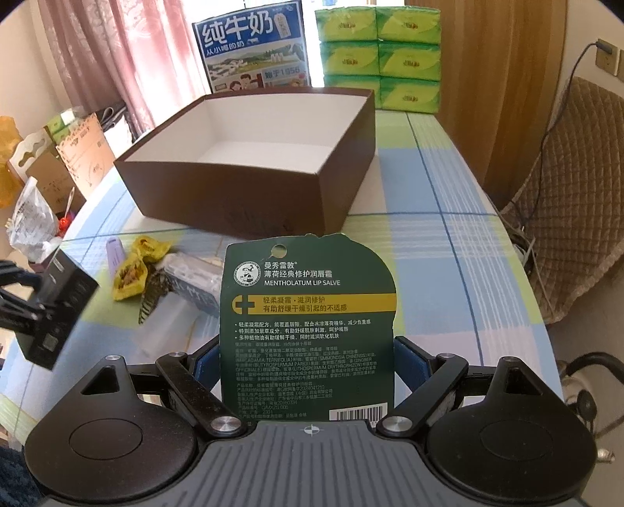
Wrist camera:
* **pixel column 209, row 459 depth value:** 0.045 meters
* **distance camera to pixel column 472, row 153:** 0.726 meters
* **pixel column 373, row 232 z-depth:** 0.344 meters
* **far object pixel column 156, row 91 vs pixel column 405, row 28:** pixel column 156, row 91
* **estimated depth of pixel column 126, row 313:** 0.315 meters
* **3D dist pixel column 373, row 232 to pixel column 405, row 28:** 0.443 meters
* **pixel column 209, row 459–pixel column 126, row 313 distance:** 0.344 meters
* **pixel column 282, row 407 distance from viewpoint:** 0.108 meters
